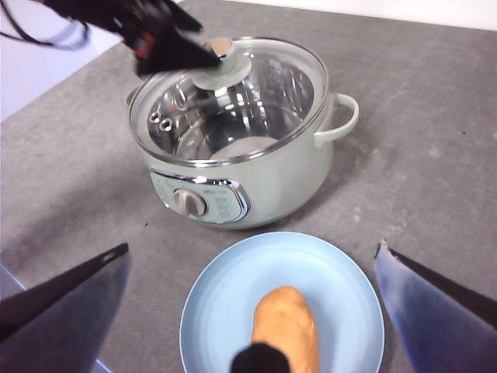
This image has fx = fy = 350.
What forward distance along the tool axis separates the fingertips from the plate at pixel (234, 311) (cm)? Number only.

19.0

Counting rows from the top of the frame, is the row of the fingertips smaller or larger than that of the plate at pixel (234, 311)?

smaller

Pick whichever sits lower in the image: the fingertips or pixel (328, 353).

pixel (328, 353)

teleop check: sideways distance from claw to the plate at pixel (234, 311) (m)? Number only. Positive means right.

-0.022

